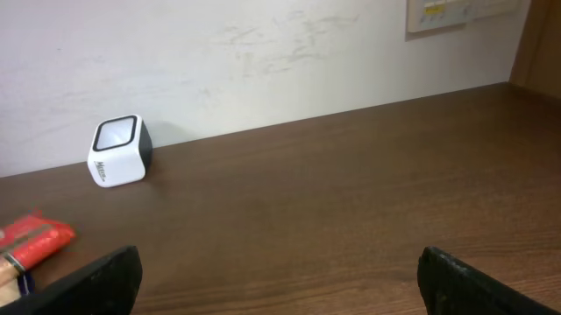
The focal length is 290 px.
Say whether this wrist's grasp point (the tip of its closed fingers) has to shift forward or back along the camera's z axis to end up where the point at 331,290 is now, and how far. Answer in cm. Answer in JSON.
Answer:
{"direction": "forward", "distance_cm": 16.9}

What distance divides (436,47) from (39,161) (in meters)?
0.88

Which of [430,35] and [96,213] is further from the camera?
[430,35]

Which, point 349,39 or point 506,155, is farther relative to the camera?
point 349,39

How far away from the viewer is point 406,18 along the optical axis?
0.54 m

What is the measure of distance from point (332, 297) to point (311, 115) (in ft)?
1.40

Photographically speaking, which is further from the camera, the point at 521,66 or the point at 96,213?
the point at 521,66

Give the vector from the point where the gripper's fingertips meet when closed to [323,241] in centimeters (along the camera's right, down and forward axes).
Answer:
(5.1, 6.0, 22.1)

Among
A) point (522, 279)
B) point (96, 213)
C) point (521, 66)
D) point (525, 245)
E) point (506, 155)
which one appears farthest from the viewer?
point (521, 66)

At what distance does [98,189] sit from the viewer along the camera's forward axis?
51.0cm

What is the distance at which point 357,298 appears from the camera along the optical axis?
0.25 m

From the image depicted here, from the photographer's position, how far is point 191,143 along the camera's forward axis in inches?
24.35

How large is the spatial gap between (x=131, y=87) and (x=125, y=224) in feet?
0.95

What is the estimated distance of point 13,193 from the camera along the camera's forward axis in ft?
1.81

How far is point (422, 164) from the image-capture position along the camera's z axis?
1.342 ft

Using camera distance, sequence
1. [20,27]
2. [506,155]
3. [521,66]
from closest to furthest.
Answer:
[506,155] < [20,27] < [521,66]

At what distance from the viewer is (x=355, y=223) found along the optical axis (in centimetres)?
33.1

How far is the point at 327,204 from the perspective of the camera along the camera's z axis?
1.210 ft

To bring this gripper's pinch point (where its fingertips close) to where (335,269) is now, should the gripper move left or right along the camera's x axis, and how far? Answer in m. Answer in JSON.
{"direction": "right", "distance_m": 0.057}

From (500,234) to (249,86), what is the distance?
18.28 inches

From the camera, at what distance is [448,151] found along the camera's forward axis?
42.4cm

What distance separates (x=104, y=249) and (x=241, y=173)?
0.712 ft

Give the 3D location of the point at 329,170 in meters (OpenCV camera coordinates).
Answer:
(0.078, 0.021, 0.437)

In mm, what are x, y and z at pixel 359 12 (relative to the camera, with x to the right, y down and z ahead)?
(152, -267, 524)

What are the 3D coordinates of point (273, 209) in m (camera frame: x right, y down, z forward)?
(-0.005, 0.071, 0.378)

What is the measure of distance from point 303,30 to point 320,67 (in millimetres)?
79

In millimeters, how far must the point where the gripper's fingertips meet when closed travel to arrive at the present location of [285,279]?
207
